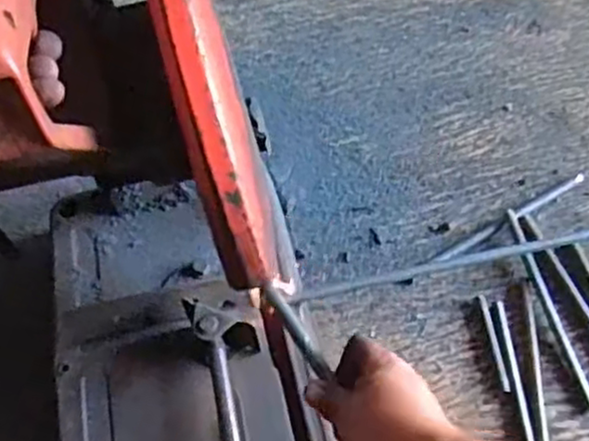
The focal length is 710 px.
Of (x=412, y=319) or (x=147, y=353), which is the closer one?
(x=147, y=353)

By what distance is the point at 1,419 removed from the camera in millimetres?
843

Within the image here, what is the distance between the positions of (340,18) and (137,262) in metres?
0.518

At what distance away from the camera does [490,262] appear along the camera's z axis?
0.807m

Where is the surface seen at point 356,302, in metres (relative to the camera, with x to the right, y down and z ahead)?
(0.070, 0.092, 0.798)

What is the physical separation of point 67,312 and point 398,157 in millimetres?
442

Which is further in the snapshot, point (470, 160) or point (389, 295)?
point (470, 160)

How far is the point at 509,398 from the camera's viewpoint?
72.3cm

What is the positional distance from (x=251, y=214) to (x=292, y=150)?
0.545 m

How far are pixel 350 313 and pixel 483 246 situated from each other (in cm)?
17.6

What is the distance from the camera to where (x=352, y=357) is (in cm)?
49.2

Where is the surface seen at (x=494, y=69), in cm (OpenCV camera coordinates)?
(28.2, -21.2, 98.8)

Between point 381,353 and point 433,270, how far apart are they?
354mm

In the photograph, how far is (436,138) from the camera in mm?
928

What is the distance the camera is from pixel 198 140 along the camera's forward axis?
1.232 feet

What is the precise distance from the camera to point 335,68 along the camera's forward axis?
1.022 meters

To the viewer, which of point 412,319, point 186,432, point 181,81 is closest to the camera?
point 181,81

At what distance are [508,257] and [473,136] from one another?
0.194 metres

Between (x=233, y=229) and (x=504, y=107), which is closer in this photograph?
(x=233, y=229)

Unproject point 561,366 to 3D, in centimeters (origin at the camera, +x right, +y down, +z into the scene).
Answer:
(27.9, 15.2, 72.9)

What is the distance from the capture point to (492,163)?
35.16 inches

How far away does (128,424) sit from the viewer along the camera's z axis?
0.679 meters

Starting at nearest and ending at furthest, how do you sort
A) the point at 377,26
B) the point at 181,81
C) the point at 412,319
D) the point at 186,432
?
the point at 181,81
the point at 186,432
the point at 412,319
the point at 377,26
